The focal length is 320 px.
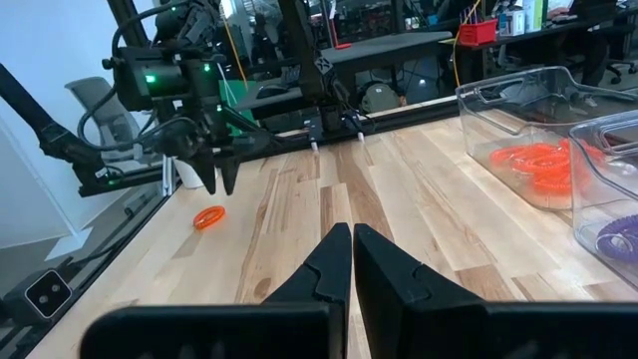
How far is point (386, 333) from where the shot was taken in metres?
0.072

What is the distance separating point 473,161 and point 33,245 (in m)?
3.278

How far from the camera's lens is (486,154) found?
479 mm

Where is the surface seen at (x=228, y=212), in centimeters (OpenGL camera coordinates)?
(-15.6, -5.4, -54.0)

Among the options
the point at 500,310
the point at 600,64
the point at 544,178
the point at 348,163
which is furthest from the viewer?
the point at 600,64

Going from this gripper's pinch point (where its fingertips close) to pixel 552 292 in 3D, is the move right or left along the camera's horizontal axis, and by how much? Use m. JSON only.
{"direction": "right", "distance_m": 0.180}

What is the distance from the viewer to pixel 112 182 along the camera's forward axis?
782 millimetres

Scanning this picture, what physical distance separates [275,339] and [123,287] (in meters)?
0.462

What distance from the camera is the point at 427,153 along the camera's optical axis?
579mm

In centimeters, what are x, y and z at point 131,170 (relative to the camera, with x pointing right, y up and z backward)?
(-49.1, 2.7, -82.8)

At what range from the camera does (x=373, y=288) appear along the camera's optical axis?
0.264 feet

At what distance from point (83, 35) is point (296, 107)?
9.050ft

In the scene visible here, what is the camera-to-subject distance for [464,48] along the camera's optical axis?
2.143 metres

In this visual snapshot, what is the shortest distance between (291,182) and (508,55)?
2368 mm

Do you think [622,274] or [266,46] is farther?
[266,46]

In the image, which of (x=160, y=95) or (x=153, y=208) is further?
(x=153, y=208)

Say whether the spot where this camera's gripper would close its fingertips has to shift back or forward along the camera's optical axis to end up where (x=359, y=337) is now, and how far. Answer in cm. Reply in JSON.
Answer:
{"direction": "forward", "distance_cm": 15.7}

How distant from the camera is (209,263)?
413mm

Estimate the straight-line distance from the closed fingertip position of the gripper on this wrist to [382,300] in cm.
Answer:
3.6

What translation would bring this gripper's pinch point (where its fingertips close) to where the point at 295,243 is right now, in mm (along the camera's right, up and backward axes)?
(-45, -62, -303)

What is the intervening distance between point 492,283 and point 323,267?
272 millimetres

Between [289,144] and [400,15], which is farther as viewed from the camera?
[400,15]

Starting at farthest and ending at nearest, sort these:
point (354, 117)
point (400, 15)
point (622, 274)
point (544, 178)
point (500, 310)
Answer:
point (400, 15)
point (354, 117)
point (544, 178)
point (622, 274)
point (500, 310)

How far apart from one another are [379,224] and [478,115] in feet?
0.740

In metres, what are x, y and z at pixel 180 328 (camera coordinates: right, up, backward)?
(-0.015, -0.016, -0.035)

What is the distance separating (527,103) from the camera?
0.523m

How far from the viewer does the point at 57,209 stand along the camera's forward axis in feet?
8.096
